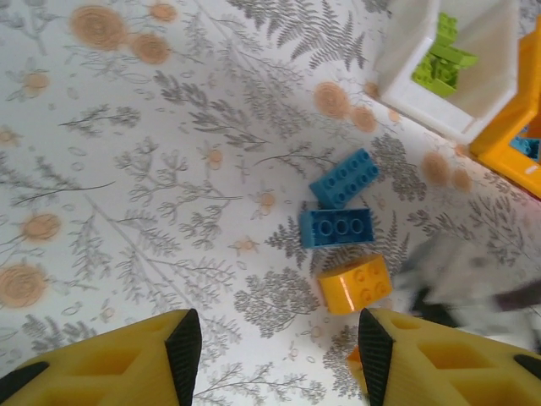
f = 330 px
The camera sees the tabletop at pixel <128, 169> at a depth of 0.250 meters.
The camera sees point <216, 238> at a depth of 0.266 meters.
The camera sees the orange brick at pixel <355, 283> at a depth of 0.262 meters.
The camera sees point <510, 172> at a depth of 0.378 meters.
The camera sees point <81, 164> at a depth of 0.238 meters.
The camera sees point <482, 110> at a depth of 0.345 meters.
